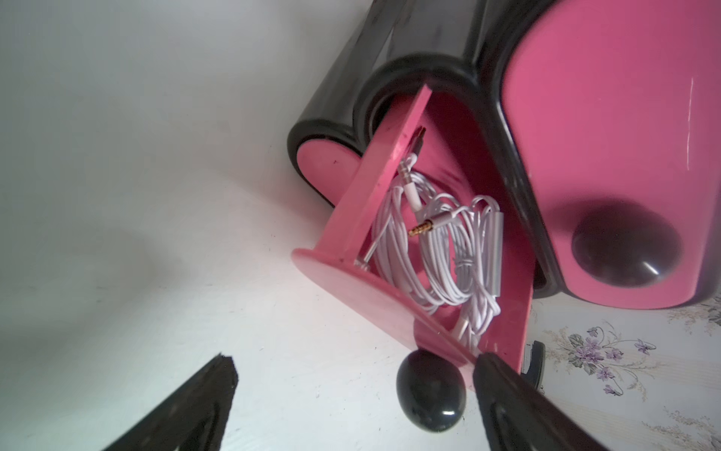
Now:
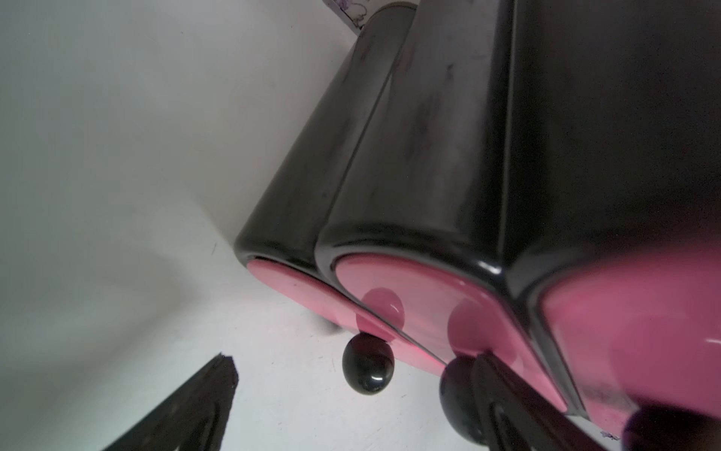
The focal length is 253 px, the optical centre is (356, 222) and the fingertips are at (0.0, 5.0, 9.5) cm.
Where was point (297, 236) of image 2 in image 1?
[342, 115]
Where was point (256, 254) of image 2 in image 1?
[308, 134]
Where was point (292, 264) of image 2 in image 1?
[337, 135]
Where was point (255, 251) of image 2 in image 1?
[307, 133]
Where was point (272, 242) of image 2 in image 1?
[321, 120]
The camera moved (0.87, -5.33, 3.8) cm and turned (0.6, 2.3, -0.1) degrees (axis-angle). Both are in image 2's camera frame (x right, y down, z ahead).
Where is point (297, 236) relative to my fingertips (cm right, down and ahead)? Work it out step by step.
In image 1: (342, 115)
Lens distortion: small, but non-square pixels can throw off triangulation
Depth by eye ≈ 8.9 cm
Right of the camera = (x - centre x) * depth / focal length = (297 - 356) * 8.9 / 253 = -2.1 cm
Down from the camera = (y - centre y) * depth / focal length = (236 - 222) * 8.9 / 253 = 0.5 cm
From the fingertips = (right, down, depth) - fingertips = (-2.1, 0.5, 8.9) - (0.0, 5.0, 9.5) = (-2.1, -4.5, -0.6) cm
Between the fingers? no
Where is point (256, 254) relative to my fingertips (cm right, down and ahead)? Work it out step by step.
In image 1: (308, 134)
Lens distortion: small, but non-square pixels can throw off triangulation
Depth by eye ≈ 9.7 cm
Right of the camera = (x - centre x) * depth / focal length = (256 - 356) * 9.7 / 253 = -3.8 cm
Down from the camera = (y - centre y) * depth / focal length = (254 - 222) * 9.7 / 253 = 1.2 cm
From the fingertips = (right, down, depth) - fingertips = (-3.8, 1.2, 9.7) - (0.0, 5.0, 9.5) = (-3.8, -3.8, 0.2) cm
Between the fingers? no
